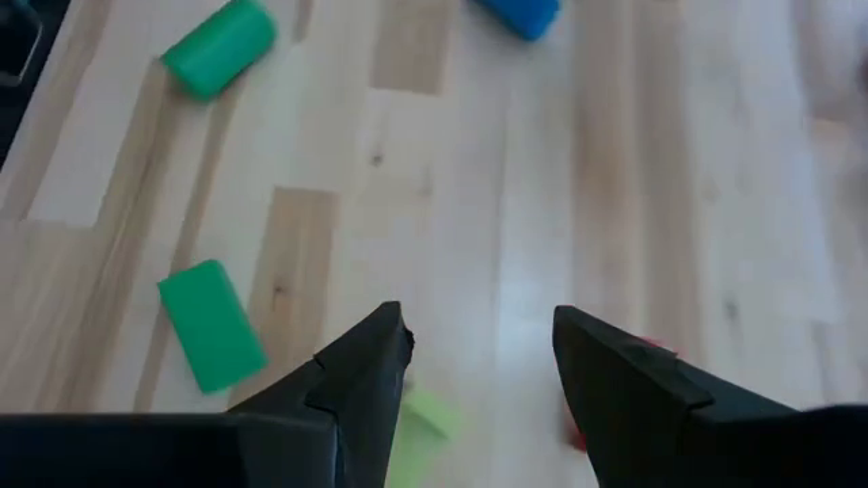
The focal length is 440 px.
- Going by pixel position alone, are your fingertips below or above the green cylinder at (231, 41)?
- below
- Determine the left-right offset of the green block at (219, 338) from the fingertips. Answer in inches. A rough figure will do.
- 5 in to the left
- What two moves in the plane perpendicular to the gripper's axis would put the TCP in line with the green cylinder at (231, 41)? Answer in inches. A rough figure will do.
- 5 in to the left, then 3 in up
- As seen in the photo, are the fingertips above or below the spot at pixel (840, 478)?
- above
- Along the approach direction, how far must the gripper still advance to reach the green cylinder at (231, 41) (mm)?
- 175 mm
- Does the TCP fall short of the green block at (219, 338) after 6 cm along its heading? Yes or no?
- yes
